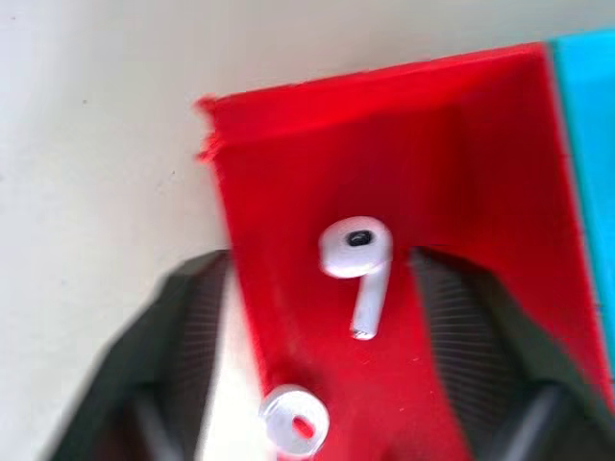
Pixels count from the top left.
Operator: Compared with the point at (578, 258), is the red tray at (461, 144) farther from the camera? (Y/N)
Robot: Y.
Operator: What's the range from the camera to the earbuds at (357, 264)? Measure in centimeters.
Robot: Roughly 9.8 centimeters.
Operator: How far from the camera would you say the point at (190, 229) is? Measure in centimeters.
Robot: Roughly 11.1 centimeters.
